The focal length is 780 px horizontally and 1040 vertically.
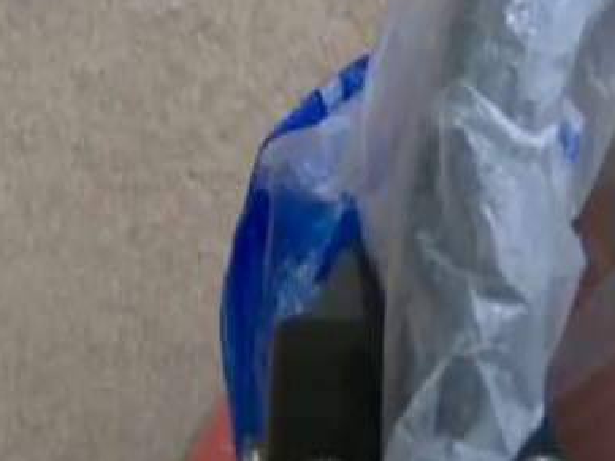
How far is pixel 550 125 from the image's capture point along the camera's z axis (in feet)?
0.322

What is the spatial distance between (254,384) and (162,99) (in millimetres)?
274

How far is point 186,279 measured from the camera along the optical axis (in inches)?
14.64

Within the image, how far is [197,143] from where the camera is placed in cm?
39.6

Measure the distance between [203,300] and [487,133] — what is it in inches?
11.26

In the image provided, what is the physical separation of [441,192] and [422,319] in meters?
0.012

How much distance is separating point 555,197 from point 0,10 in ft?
1.150

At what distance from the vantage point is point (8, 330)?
342 millimetres

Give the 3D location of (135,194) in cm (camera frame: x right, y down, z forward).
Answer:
(-8.2, -1.3, 37.8)

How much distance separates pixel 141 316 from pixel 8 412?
6.6 cm

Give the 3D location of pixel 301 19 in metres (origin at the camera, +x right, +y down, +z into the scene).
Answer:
(-0.002, -0.086, 0.436)

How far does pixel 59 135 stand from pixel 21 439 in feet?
0.365

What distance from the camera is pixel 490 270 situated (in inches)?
3.63

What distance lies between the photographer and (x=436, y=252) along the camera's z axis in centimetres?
9.5

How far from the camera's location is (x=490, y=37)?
0.322ft

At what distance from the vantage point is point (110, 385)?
34.7cm

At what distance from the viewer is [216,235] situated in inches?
15.06

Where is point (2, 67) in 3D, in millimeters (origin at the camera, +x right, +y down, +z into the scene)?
(-146, -58, 380)
